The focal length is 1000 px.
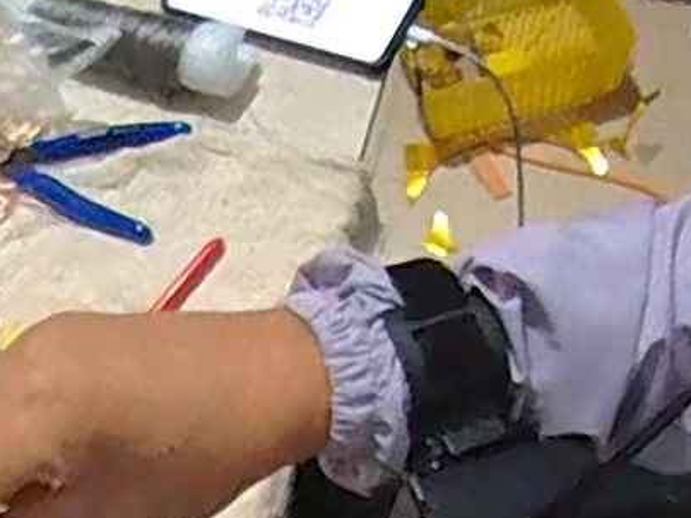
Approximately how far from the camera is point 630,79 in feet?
3.90

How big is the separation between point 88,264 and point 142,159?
0.07 m

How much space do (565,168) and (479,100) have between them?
128mm

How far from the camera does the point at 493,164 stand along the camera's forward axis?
1.15m

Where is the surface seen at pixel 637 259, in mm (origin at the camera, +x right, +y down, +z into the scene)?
(101, 0, 340)

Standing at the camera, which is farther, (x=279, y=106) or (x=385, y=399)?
(x=279, y=106)

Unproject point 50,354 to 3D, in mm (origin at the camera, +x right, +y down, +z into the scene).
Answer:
(-82, 26, 299)

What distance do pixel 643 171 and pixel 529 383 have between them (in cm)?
86.5

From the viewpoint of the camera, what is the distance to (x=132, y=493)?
0.992 ft

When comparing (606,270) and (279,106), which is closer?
(606,270)

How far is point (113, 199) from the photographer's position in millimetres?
582

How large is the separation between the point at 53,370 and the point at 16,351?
15 millimetres

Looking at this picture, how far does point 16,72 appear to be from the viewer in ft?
2.00

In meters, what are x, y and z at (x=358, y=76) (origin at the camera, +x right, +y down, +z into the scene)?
(0.008, -0.111, 0.605)

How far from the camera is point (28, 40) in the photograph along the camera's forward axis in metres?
0.58

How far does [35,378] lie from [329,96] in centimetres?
34.9

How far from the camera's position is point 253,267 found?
55.7 centimetres

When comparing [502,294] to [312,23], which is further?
[312,23]

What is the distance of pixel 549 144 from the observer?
1.15 meters

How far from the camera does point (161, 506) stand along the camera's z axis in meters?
0.31

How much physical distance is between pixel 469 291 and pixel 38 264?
12.38 inches
